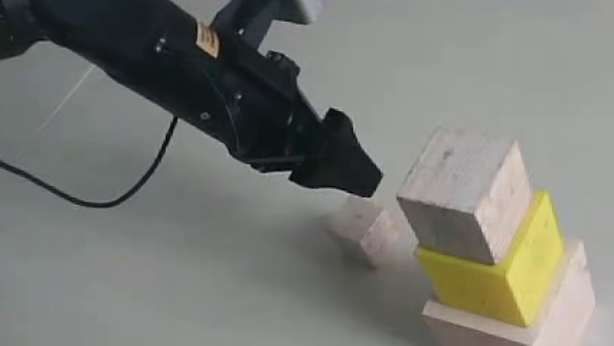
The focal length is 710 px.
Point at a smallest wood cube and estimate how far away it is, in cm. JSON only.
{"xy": [363, 228], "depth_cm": 58.5}
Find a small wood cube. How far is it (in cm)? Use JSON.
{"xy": [466, 192], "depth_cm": 35.9}
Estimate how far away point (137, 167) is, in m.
0.80
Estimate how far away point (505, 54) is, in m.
0.69
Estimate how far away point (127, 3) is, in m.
0.39
